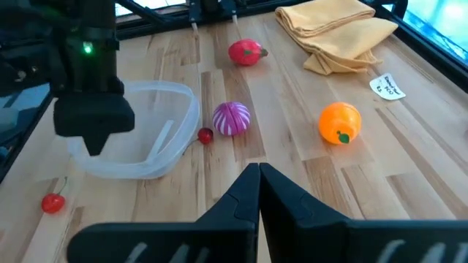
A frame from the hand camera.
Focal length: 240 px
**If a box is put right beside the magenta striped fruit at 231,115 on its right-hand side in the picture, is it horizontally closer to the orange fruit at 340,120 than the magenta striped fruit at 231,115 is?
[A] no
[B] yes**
[B]

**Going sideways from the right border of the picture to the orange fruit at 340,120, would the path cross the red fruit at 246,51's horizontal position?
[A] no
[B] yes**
[A]

